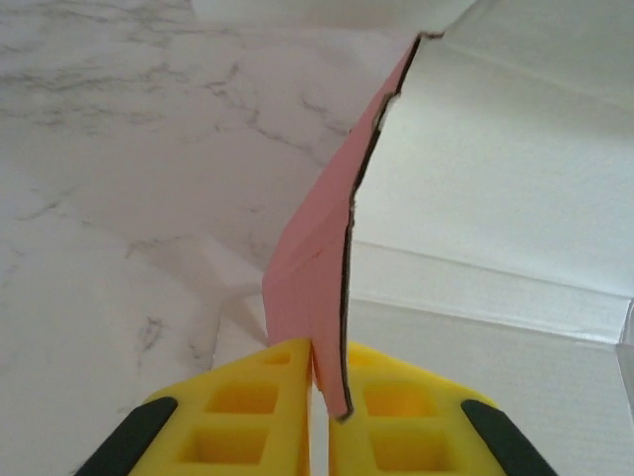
Distance of pixel (x=137, y=348) from the lens?
1. 85.1 cm
2. 48.0 cm
3. 27.1 cm
4. 15.3 cm
4.
is the camera less than 40 cm away from pixel (x=523, y=381)
1. Yes
2. No
1.
If you stretched a string from pixel (x=112, y=198) straight to pixel (x=408, y=433), how long would it be?
1. 64.7 cm
2. 8.3 cm
3. 32.7 cm
4. 16.5 cm
4.
Nearer to camera: pixel (x=302, y=47), or pixel (x=408, y=433)?
1. pixel (x=302, y=47)
2. pixel (x=408, y=433)
2.
Which is closer to the camera if you compare pixel (x=339, y=106) and pixel (x=112, y=198)?
1. pixel (x=112, y=198)
2. pixel (x=339, y=106)
1.
